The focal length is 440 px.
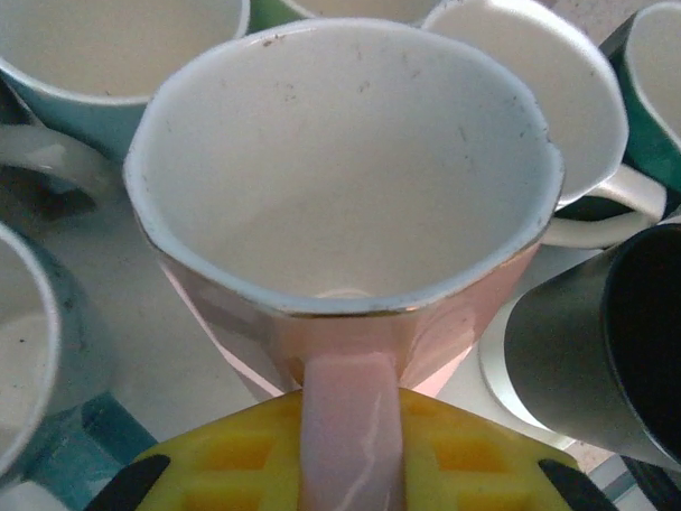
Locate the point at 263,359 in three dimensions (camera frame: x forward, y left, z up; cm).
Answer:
(8.2, 1.4, -1.9)

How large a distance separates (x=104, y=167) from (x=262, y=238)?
5.9 centimetres

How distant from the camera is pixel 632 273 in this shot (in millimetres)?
172

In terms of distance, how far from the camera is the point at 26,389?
188 mm

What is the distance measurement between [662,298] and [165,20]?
0.747 ft

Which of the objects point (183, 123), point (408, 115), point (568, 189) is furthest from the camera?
point (568, 189)

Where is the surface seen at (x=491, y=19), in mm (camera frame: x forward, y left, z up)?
(160, -56, 88)

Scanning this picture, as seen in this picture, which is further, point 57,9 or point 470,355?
point 470,355

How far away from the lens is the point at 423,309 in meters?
0.06

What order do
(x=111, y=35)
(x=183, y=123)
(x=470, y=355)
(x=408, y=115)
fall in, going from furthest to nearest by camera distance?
(x=470, y=355)
(x=111, y=35)
(x=408, y=115)
(x=183, y=123)

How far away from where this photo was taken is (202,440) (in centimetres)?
6.8

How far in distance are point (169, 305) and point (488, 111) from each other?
17.1 cm

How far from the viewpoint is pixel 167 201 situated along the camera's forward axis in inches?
3.37

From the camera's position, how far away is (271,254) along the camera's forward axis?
13.7 centimetres

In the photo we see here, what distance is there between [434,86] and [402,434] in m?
0.08

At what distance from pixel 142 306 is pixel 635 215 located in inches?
8.67

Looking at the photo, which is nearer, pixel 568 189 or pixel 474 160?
pixel 474 160

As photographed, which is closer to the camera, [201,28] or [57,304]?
[57,304]

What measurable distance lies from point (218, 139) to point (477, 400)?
19.1 centimetres

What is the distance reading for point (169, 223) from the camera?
0.261ft

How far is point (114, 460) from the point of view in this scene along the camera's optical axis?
0.381 feet

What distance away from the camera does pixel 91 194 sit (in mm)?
139

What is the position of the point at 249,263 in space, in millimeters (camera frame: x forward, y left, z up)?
(130, 27, -2)
